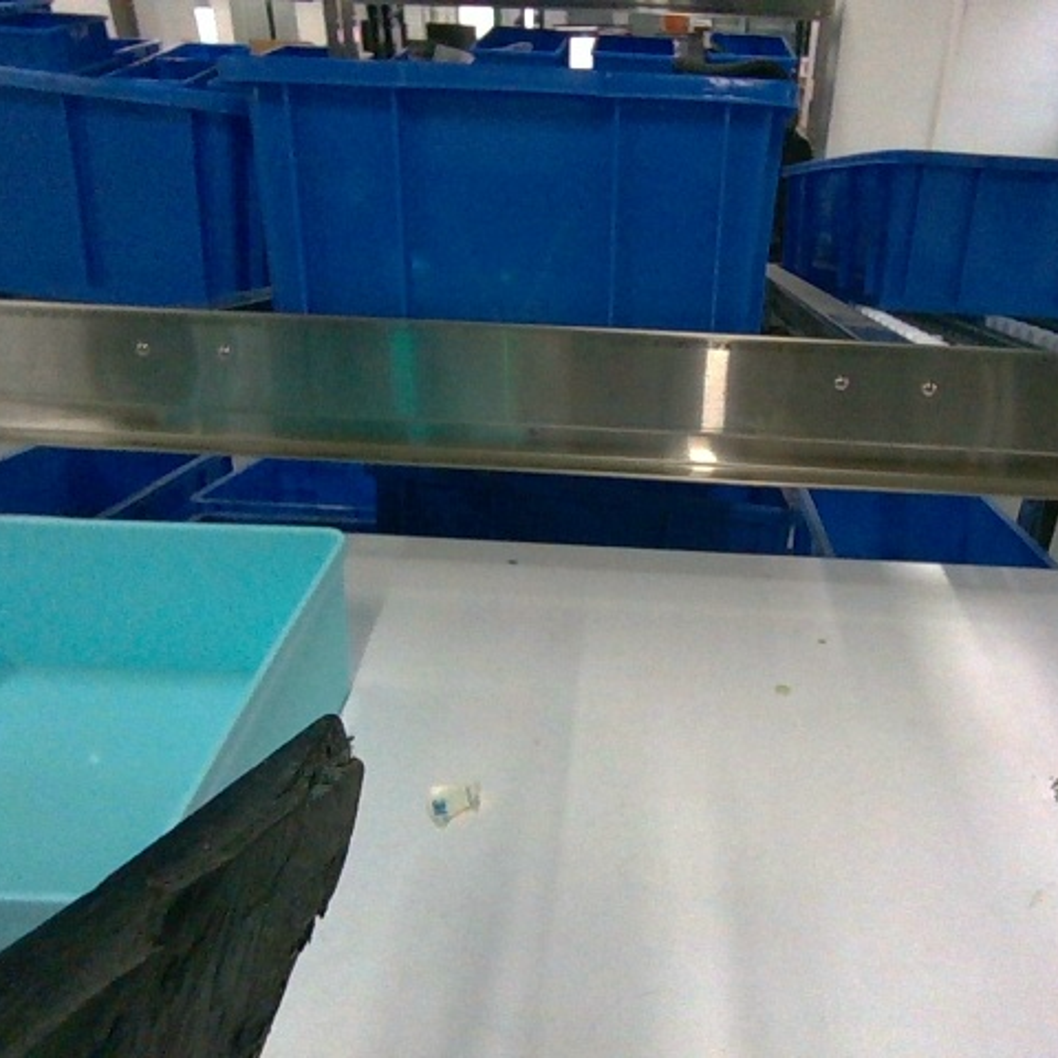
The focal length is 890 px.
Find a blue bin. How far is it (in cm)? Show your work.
Pixel: (895, 230)
Edges: (977, 314), (984, 158)
Size in pixels = sqrt((984 - 977)**2 + (314 - 158)**2) = 156 px
Actual size ~ 17.3 cm
Depth = focal length * actual size / size in pixels = 890 * 17.3 / 156 = 98.7 cm
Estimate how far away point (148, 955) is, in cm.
6.5
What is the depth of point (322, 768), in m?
0.090
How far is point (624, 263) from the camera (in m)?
0.572
